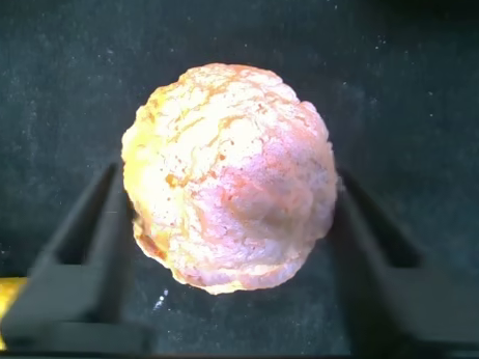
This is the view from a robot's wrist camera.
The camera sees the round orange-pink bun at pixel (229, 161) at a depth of 85 millimetres.
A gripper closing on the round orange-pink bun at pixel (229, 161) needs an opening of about 61 millimetres.
